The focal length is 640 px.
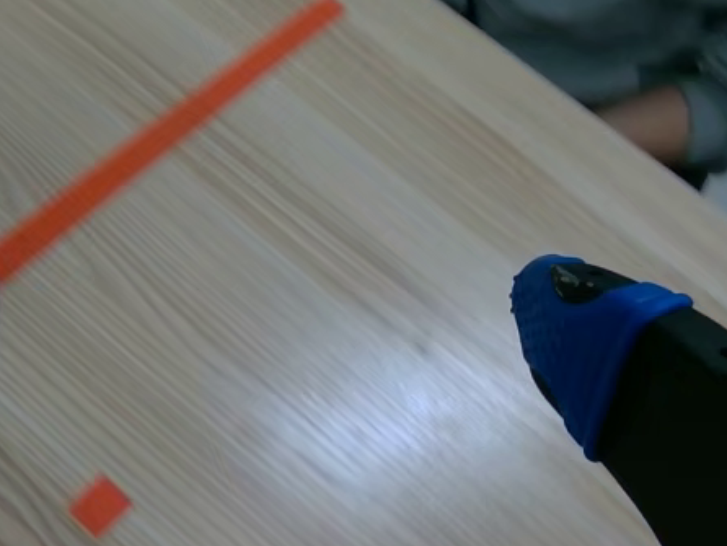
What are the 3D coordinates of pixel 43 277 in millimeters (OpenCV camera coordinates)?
(-156, 2, 298)

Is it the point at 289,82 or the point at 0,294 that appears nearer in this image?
the point at 0,294

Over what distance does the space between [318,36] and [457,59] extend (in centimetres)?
9.9

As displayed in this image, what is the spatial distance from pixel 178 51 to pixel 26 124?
0.101 m

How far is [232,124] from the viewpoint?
36.8cm

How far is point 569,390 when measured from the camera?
4.01 inches

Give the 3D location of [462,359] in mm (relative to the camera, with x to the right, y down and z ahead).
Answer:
(52, 46, 350)

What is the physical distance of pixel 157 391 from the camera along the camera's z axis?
0.294 m

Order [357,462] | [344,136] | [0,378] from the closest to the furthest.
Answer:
[0,378]
[357,462]
[344,136]

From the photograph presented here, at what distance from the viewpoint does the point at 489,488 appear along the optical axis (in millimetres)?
324

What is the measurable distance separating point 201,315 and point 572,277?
24.5 cm

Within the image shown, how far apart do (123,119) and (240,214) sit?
0.087 meters

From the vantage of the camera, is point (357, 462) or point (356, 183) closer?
point (357, 462)

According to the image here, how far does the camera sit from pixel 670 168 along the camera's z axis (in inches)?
26.19

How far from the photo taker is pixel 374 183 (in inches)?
14.99

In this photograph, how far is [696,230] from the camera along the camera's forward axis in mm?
444

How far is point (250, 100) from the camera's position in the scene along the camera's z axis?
0.379 m

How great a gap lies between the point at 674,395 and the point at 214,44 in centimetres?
36.9

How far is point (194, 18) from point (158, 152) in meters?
0.106

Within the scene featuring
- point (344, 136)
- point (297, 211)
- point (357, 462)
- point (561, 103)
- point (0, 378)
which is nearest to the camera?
point (0, 378)

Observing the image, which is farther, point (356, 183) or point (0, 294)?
point (356, 183)

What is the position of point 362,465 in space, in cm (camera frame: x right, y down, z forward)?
(-0.1, 9.2, 30.9)

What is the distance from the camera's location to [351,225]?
0.364 metres
